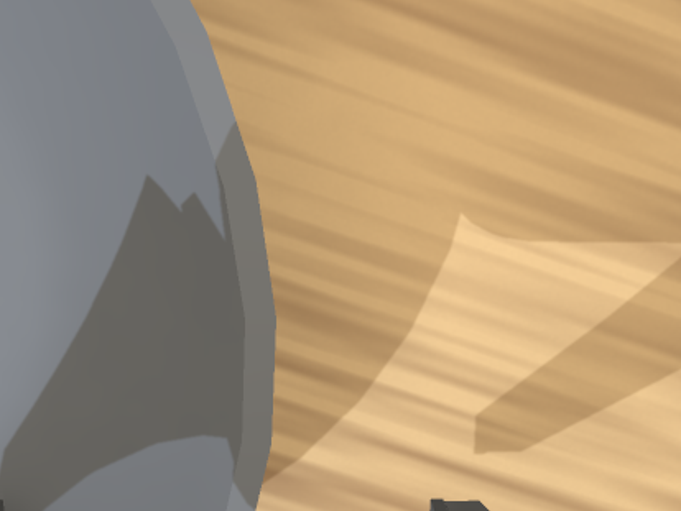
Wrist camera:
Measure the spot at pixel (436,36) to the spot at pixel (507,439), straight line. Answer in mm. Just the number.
62
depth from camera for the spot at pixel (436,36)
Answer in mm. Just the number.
90
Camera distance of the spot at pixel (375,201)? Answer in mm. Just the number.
95
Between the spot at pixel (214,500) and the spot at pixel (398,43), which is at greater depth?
spot at pixel (398,43)
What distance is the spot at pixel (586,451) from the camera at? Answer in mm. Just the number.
107
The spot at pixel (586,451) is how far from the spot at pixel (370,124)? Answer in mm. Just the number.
62
